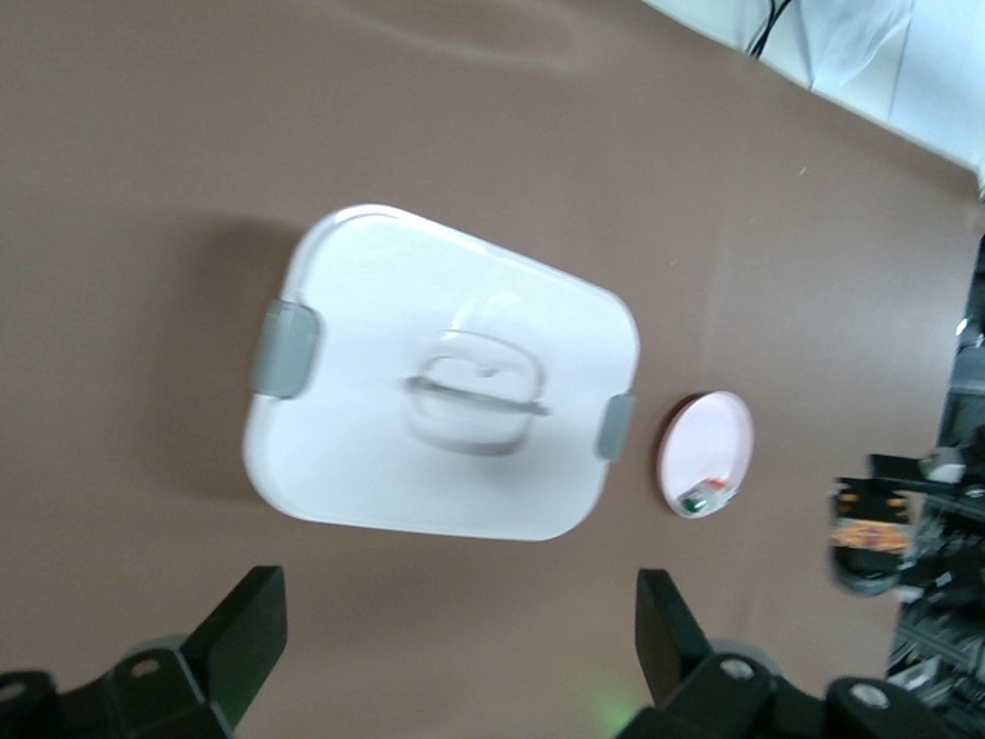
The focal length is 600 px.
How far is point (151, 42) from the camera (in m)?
0.467
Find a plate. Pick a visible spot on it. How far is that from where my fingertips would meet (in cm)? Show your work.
Where the fingertips would meet: pixel (459, 601), depth: about 16.4 cm
Plate: pixel (705, 445), depth: about 85.3 cm
Ahead = object depth - fingertip depth = 85.3 - 16.4 = 68.9 cm
Right of the fingertips: about 30.9 cm
Down from the fingertips: about 3.7 cm
Straight-line distance = sqrt(ahead^2 + right^2 + down^2) = sqrt(68.9^2 + 30.9^2 + 3.7^2) = 75.6 cm
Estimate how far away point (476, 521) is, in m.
0.510
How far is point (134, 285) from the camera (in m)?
0.487
